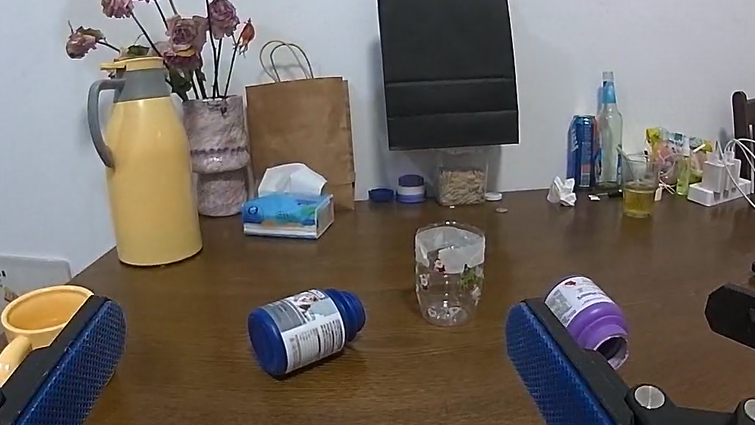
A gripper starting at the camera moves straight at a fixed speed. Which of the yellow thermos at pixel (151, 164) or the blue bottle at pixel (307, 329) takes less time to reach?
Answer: the blue bottle
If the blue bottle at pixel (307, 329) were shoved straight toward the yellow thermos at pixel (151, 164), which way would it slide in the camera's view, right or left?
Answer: left
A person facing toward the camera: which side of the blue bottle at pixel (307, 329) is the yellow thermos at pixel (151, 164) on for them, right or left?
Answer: right
